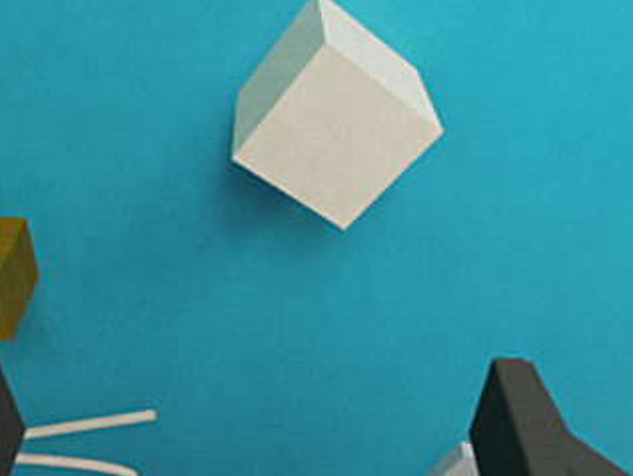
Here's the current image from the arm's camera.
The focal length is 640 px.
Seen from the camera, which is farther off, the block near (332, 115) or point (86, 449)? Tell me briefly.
Point (86, 449).
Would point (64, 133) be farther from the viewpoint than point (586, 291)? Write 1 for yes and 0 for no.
0
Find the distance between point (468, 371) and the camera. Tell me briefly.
About 346 millimeters from the camera.
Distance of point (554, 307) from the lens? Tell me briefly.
Maybe 320 millimeters.
